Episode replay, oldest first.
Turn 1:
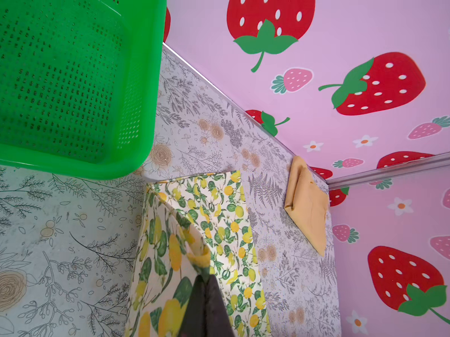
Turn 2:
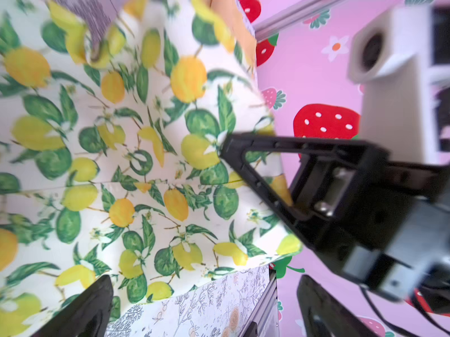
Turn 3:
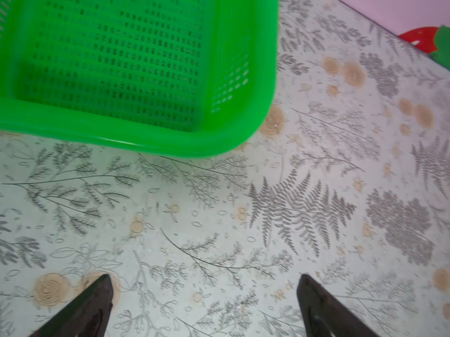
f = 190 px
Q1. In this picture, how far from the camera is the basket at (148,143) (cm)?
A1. 11.4 cm.

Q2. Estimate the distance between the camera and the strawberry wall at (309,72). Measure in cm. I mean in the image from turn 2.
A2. 56.2 cm.

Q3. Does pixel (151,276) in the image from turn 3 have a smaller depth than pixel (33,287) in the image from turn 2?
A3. No.

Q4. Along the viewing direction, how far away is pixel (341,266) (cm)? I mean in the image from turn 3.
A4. 24.8 cm.

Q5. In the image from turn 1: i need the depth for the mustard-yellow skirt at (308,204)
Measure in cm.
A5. 61.7 cm.

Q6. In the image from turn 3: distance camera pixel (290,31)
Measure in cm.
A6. 28.9 cm.

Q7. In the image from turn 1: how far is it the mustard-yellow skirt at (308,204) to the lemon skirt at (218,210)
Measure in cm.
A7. 35.6 cm.

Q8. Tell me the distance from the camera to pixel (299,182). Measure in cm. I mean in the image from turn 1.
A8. 63.5 cm.

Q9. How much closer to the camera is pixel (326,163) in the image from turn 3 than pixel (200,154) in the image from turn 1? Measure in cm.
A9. 14.9 cm.

